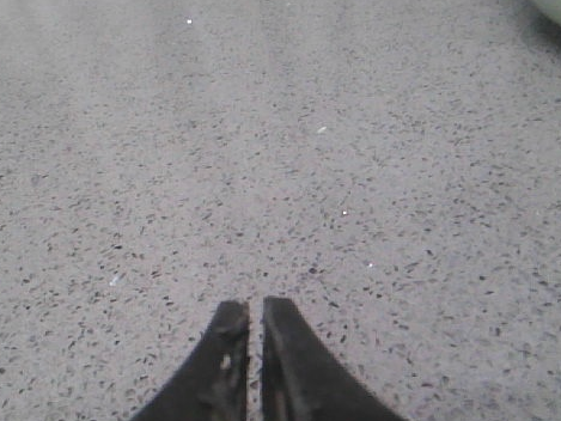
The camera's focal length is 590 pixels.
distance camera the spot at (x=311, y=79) About 32.3 centimeters.
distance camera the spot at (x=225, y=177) About 25.4 centimeters.
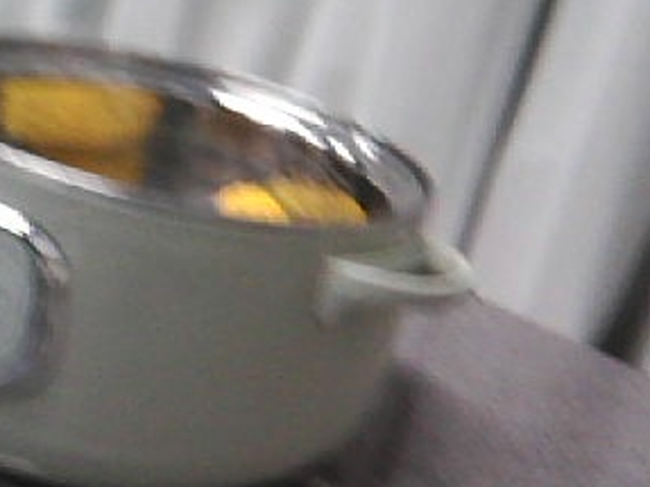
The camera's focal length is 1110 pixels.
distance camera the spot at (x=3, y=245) About 38.1 centimeters.
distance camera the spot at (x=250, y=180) About 58.5 centimeters.
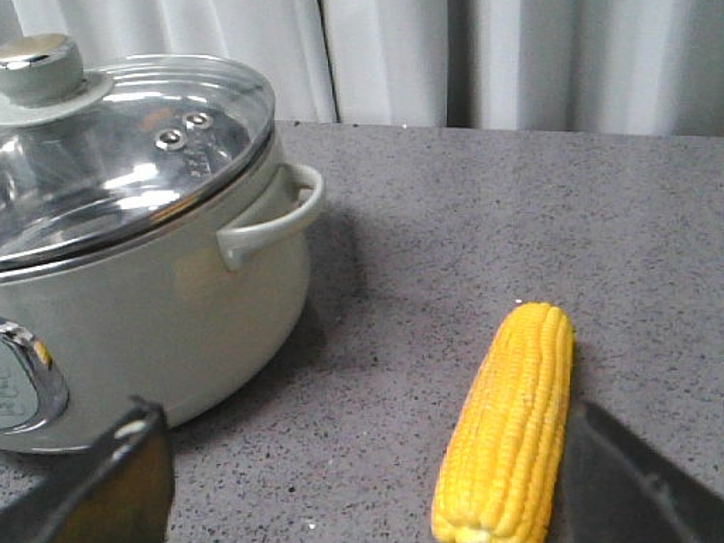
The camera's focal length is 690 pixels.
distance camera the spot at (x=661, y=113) About 63.7 centimeters.
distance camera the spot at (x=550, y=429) About 32.6 centimeters.
